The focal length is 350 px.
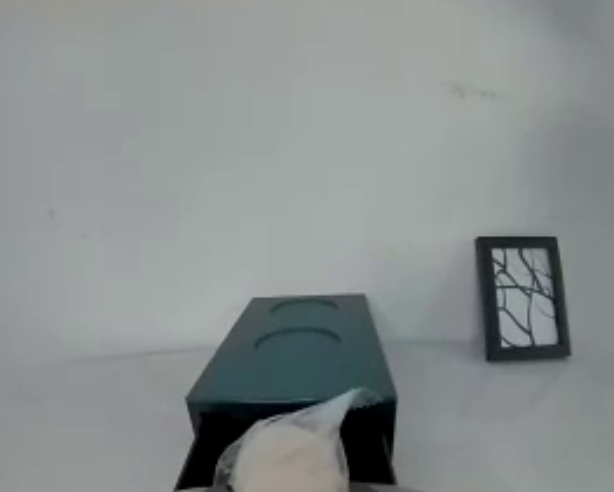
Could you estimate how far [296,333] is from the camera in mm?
336

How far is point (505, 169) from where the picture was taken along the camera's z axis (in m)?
0.416

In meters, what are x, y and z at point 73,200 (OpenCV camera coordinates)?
(-0.325, -0.075, 0.448)

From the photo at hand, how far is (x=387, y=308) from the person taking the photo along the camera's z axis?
449 millimetres

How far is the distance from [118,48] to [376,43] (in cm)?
32.3

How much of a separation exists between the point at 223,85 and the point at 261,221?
173mm

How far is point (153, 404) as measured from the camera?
34.0 cm

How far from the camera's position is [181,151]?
0.433 meters

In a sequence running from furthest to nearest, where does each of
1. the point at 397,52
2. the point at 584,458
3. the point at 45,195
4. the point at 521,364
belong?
the point at 45,195, the point at 397,52, the point at 521,364, the point at 584,458

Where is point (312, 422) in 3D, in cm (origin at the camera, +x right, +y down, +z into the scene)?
(0.2, 5.5, 10.1)

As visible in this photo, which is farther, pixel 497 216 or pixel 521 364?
pixel 497 216

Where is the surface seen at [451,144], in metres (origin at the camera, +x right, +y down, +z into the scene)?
(0.172, -0.126, 0.416)

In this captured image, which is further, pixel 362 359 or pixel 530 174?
pixel 530 174

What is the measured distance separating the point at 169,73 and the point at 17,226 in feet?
1.073

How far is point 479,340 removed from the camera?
43.5 centimetres

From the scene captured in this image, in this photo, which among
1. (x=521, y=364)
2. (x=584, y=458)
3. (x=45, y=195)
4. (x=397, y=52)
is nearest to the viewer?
(x=584, y=458)

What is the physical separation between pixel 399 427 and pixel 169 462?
0.205 metres

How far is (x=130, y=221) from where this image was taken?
17.67 inches

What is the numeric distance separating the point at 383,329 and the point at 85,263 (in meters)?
0.430

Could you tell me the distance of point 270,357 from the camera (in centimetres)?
28.8

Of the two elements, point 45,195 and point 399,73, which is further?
point 45,195

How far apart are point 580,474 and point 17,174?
746 millimetres

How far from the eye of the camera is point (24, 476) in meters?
0.224
